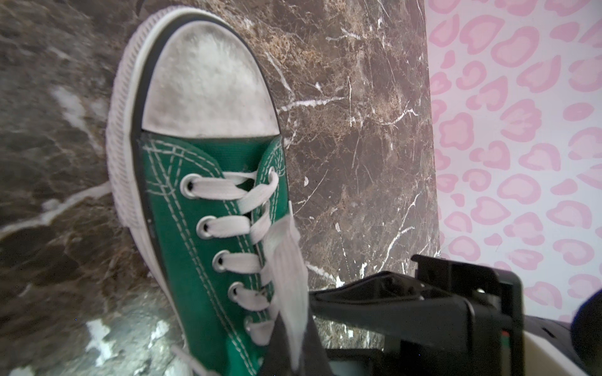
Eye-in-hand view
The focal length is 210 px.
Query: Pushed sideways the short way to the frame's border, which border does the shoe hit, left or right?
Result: left
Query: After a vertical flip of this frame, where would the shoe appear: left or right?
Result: left
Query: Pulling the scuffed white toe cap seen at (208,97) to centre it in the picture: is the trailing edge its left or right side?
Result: left
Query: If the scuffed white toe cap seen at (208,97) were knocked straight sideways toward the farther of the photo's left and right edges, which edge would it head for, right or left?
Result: right
